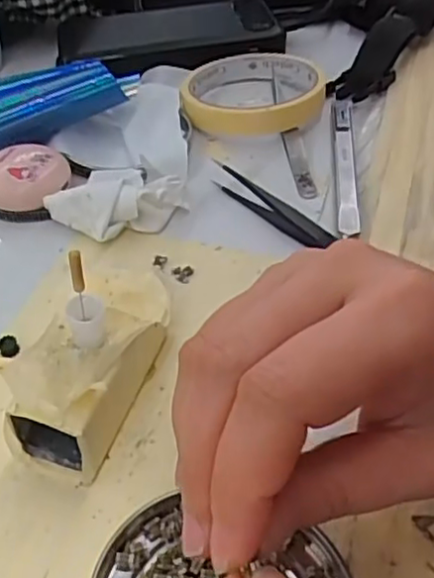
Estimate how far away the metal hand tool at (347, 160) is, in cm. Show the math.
Edge pixels: (340, 99), (349, 237)
Physical span across the view ≈ 7.6 cm
Apparent span = √((349 - 340)² + (237 - 99)²) = 138 px
Focal length ≈ 660 px
Depth = focal length · physical span / apparent span = 660 · 7.6 / 138 = 36.3 cm
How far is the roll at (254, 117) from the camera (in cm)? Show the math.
Edge pixels: (180, 97), (325, 89)
Physical span across the view ≈ 9.2 cm
Apparent span = √((325 - 180)² + (97 - 89)²) = 145 px
Depth = focal length · physical span / apparent span = 660 · 9.2 / 145 = 41.9 cm
